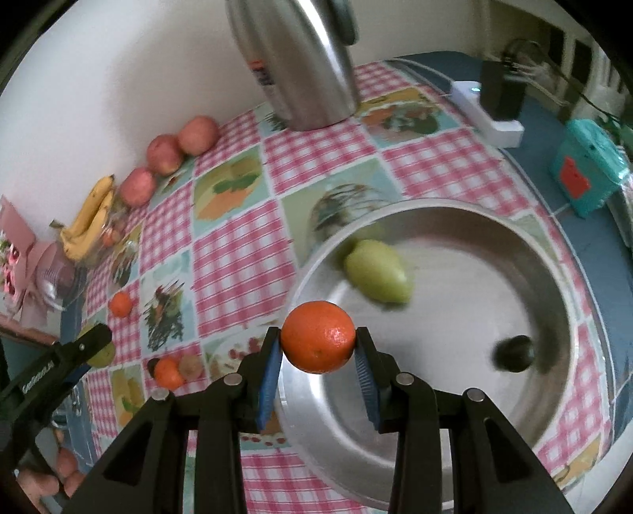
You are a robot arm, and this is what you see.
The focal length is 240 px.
### what depth is the small dark fruit located at 515,352 at
Roughly is fine. Say it as you would aloud.
Twelve centimetres

### What depth would a depth sensor at the camera report for the spot at pixel 129,387? Roughly is fine. Say it as you would aloud.
Twenty-four centimetres

### what depth is the spot at pixel 140,305 at
Roughly is fine. Say it as you would aloud.
Twenty-seven centimetres

### Who is nearer to the camera, the spot at pixel 425,361 or the spot at pixel 340,325?
The spot at pixel 340,325

### Estimate, in the real 3D scene, the distance from the spot at pixel 425,361 to the small dark fruit located at 515,352. Roughly is fine. Say it as you would aloud.
Seven centimetres

### Estimate the distance between the camera and the spot at pixel 351,209. Roughly is fine. Say it as you would aloud.
Twenty-one centimetres

